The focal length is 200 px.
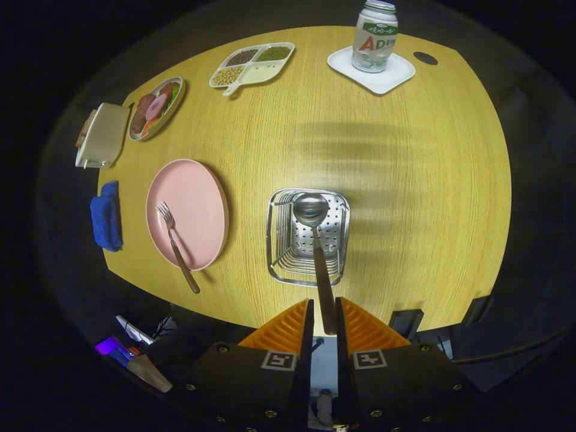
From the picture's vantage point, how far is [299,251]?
26.8cm

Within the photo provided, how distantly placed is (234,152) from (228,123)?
0.223 feet

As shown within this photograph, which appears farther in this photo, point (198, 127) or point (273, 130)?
point (198, 127)

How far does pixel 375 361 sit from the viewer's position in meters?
0.051

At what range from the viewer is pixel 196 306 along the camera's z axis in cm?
35.3

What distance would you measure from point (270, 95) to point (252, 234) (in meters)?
0.270

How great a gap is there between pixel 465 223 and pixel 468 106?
25.4 cm

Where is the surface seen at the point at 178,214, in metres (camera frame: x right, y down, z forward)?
(-0.208, -0.005, 0.331)

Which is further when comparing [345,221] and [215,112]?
[215,112]

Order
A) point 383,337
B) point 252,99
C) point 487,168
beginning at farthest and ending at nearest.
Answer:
1. point 252,99
2. point 487,168
3. point 383,337

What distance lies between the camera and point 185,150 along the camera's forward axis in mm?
325

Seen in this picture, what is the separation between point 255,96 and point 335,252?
12.89 inches

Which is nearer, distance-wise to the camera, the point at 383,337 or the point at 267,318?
the point at 383,337

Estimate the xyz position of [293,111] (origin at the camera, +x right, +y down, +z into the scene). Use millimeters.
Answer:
(0, -189, 270)

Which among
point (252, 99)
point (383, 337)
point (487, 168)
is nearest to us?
point (383, 337)

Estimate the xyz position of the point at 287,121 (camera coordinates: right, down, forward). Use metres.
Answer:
(-0.008, -0.167, 0.273)

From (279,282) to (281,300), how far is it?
0.039 meters

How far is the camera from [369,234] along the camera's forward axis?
0.250m

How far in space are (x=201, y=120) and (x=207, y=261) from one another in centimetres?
29.5

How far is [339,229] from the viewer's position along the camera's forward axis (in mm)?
255

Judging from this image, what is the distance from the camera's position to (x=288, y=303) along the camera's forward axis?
0.959ft

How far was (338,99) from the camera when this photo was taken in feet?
0.820

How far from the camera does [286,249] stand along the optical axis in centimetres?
25.8
